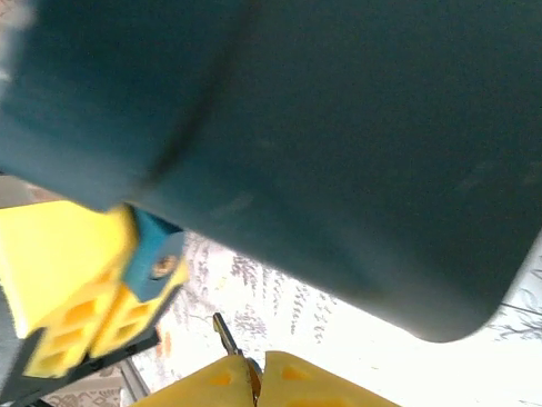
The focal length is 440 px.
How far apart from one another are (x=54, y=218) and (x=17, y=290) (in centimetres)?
2.0

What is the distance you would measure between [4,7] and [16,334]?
649 mm

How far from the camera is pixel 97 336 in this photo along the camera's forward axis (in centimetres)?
13.3

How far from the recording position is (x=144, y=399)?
2.78 inches

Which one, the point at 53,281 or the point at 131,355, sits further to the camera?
the point at 131,355

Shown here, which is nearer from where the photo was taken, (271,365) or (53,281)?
(271,365)

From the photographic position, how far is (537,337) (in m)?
0.109

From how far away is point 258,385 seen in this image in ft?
0.250

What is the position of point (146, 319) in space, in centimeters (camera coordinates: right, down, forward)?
(-4.3, 4.0, 14.6)

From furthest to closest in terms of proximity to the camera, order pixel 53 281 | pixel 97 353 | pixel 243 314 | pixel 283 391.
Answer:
pixel 243 314 → pixel 97 353 → pixel 53 281 → pixel 283 391

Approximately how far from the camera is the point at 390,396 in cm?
15.1

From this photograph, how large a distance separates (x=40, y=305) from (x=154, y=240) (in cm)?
3.2

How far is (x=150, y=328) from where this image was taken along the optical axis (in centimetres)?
15.8

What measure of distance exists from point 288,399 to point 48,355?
82 mm

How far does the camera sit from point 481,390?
0.121m

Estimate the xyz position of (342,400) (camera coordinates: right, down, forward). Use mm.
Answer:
(12, 32, 71)

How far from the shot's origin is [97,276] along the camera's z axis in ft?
0.348
